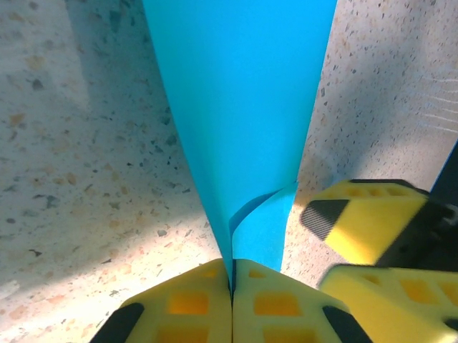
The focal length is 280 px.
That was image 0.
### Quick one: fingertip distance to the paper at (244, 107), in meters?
Measured at the fingertips, my distance to the paper at (244, 107) is 0.057 m.

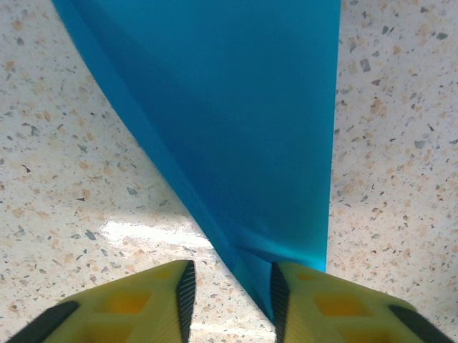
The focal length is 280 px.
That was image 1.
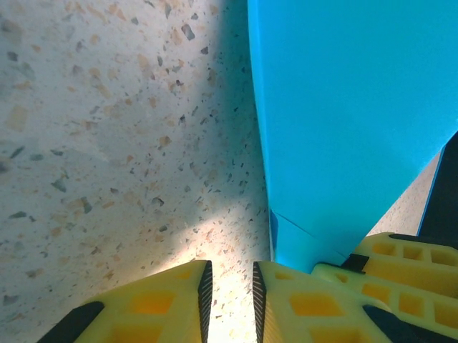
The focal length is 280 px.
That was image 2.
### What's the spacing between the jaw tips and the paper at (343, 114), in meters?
The paper at (343, 114) sits 0.065 m from the gripper's fingertips.

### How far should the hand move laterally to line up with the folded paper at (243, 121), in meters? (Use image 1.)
The TCP must translate sideways to align with the folded paper at (243, 121), by 0.004 m to the right.

